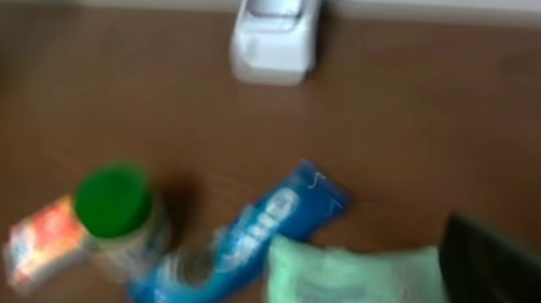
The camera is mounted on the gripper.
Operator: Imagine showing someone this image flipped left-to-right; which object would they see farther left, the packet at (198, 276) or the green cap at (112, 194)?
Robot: The packet
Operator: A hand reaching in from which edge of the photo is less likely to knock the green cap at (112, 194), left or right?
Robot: Right
